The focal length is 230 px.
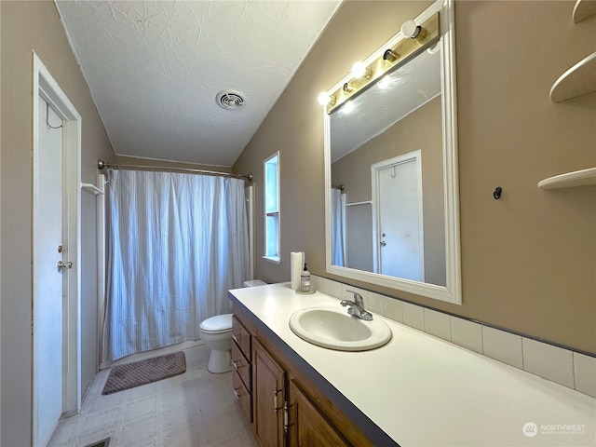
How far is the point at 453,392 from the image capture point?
60cm

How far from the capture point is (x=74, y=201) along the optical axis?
5.01 ft

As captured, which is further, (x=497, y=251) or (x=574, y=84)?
(x=497, y=251)

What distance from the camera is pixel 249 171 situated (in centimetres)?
287

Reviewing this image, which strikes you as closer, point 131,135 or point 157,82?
point 157,82

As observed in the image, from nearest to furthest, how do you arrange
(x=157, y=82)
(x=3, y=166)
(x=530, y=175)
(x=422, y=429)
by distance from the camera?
(x=422, y=429)
(x=530, y=175)
(x=3, y=166)
(x=157, y=82)

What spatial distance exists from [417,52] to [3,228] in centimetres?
172

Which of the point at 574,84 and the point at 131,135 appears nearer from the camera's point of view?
the point at 574,84

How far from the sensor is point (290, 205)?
6.48 ft

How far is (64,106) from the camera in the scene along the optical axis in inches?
54.4

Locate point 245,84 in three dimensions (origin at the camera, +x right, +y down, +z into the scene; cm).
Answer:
(-44, -117, 195)

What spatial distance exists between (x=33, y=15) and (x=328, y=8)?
4.80 ft

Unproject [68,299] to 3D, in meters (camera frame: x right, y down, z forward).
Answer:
(-1.49, 0.49, 1.50)

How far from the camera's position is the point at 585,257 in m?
0.58

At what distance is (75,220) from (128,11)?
131 centimetres

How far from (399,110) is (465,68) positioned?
0.31 meters

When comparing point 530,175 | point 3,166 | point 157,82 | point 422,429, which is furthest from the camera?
point 157,82

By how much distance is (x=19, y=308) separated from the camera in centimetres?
92

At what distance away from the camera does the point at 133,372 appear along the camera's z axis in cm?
202

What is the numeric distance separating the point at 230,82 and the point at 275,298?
174 cm

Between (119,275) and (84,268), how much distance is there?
1.71ft

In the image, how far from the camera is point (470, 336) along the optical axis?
80 cm

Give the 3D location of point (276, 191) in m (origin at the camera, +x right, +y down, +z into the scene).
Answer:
(-0.22, -0.32, 2.33)
